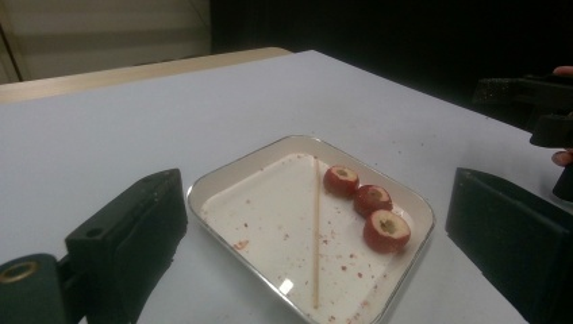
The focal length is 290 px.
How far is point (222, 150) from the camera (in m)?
0.28
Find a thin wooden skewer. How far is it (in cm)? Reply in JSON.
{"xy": [316, 165], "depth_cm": 28.4}
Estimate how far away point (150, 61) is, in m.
1.47
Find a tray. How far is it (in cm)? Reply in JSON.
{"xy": [252, 199], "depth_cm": 23.3}
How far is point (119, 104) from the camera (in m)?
0.32
